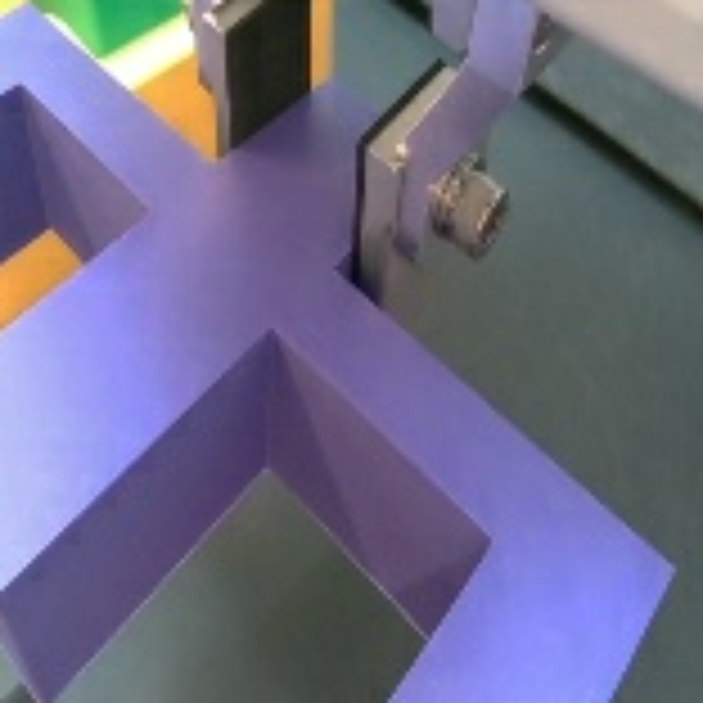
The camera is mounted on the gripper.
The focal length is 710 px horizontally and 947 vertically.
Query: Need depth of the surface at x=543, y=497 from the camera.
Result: about 4.3 inches
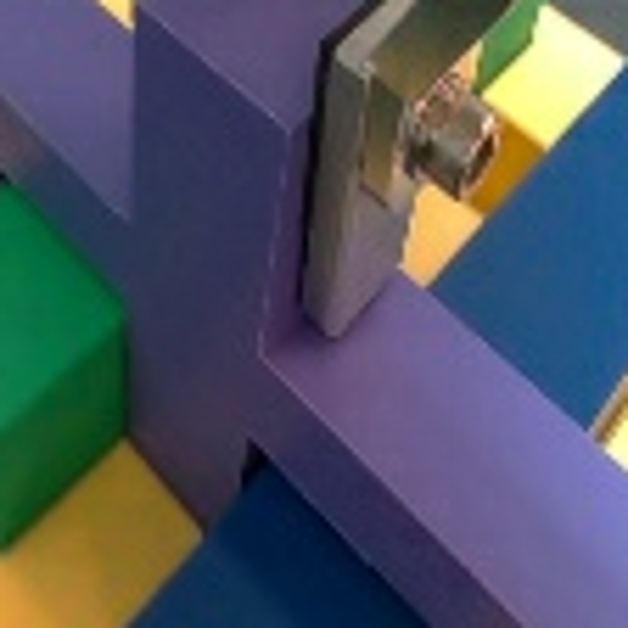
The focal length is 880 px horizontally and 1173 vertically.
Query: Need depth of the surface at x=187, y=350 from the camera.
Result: about 6.1 inches
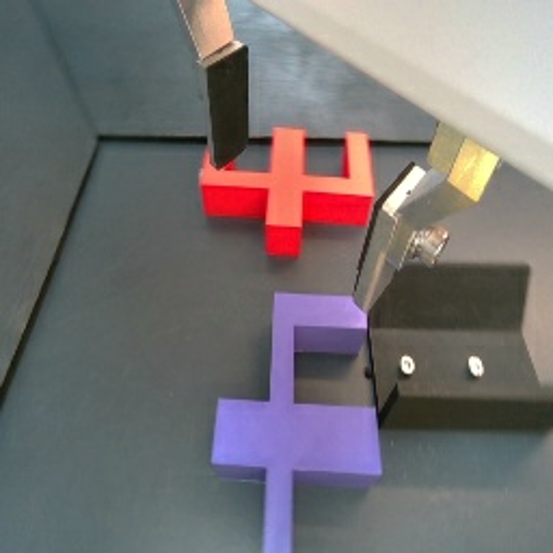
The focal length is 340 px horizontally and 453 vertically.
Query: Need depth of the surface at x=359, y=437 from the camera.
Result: about 8.1 inches
